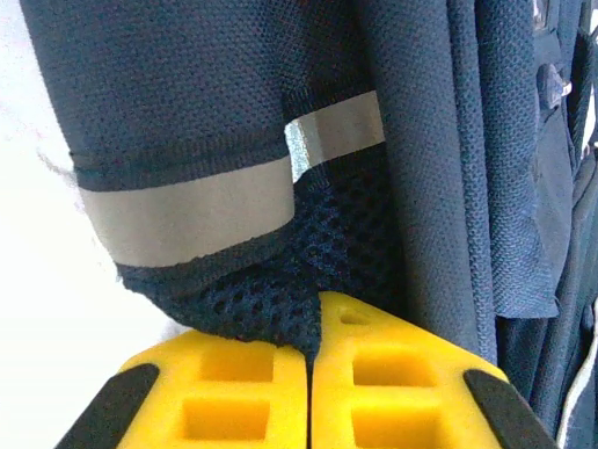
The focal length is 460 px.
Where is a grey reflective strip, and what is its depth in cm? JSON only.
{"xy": [174, 224], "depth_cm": 5.9}
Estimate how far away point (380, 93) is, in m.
0.07
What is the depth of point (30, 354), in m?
0.11
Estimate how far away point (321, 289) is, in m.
0.08
